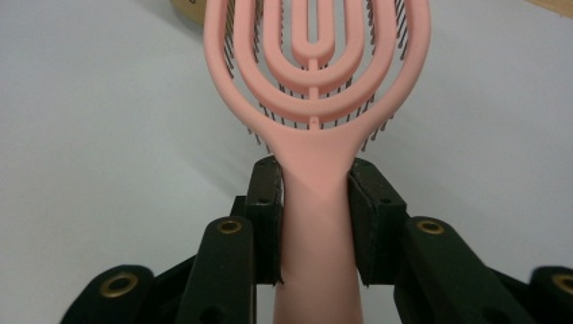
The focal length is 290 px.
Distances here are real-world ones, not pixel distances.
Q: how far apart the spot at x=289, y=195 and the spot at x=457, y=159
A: roughly 13.6cm
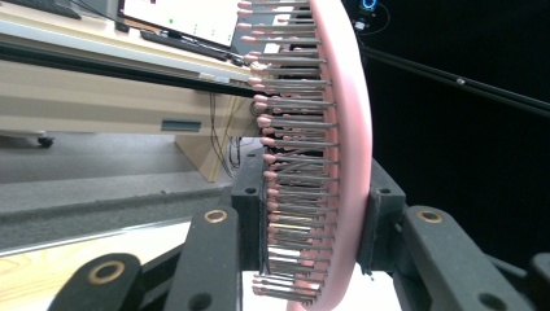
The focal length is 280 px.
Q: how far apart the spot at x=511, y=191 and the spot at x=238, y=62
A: roughly 132.7cm
